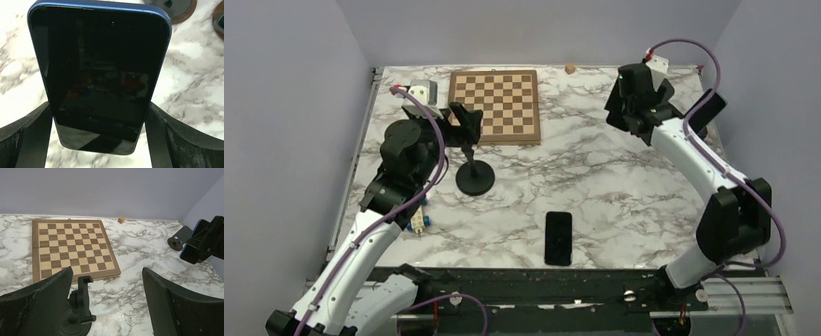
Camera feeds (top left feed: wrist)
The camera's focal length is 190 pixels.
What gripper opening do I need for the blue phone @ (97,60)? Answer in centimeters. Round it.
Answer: About 7 cm.
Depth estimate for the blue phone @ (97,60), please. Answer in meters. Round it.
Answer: The camera is 0.11 m from the blue phone @ (97,60).
